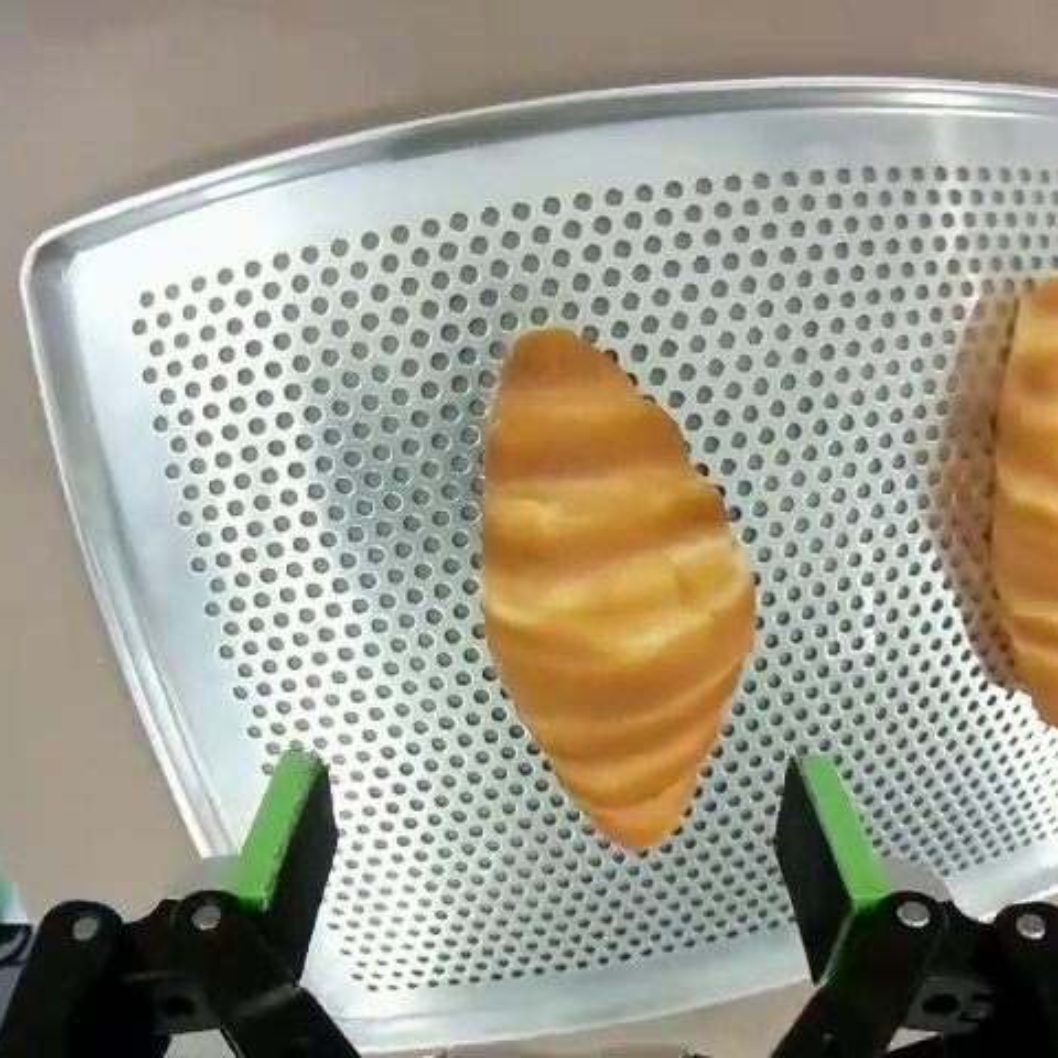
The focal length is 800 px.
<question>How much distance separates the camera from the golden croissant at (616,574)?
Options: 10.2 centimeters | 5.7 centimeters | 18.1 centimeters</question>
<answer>18.1 centimeters</answer>
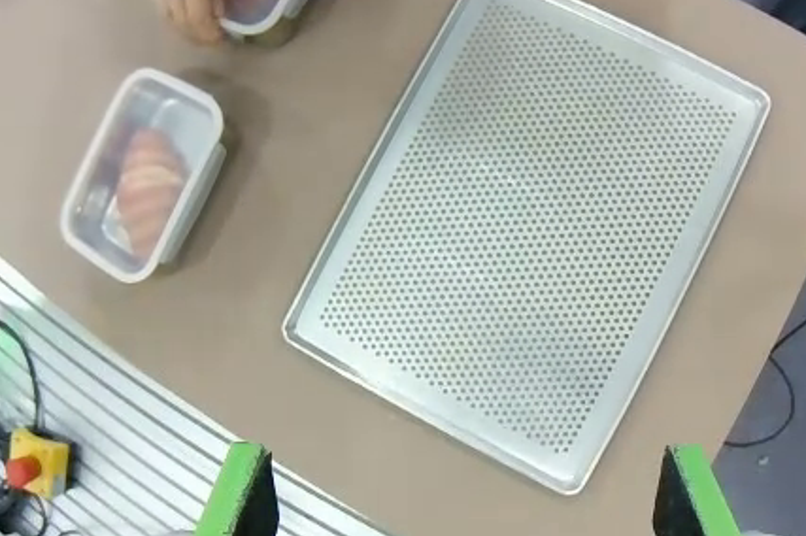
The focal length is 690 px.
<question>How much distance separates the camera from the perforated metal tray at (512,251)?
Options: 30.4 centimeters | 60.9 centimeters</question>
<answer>60.9 centimeters</answer>
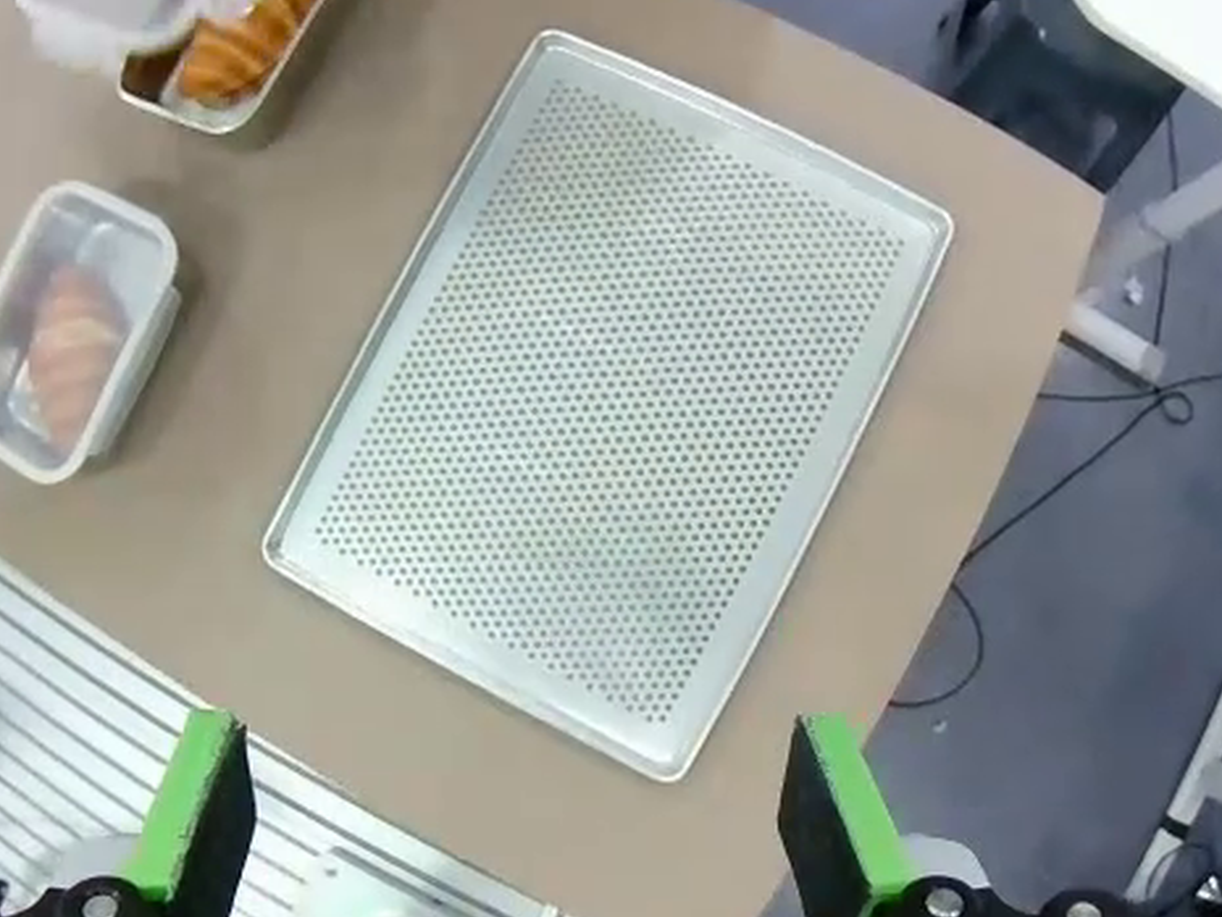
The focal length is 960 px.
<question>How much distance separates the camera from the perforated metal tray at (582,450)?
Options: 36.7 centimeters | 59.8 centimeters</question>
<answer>59.8 centimeters</answer>
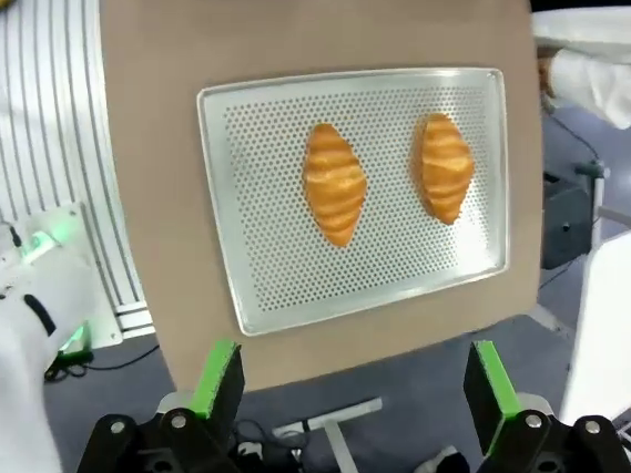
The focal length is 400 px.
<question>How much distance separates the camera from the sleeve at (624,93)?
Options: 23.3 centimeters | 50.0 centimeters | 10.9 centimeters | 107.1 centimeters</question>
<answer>50.0 centimeters</answer>
